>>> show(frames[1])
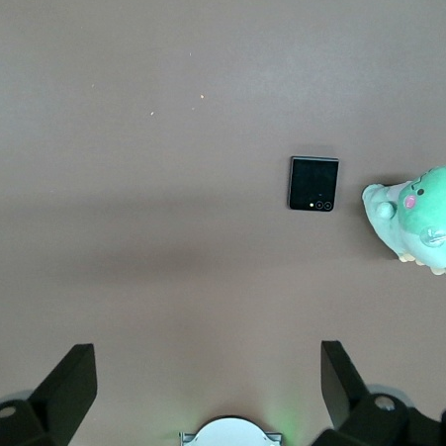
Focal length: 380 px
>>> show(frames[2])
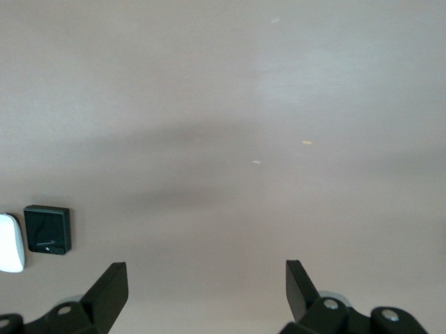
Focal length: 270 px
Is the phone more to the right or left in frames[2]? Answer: left
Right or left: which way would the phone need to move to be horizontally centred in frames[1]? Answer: left
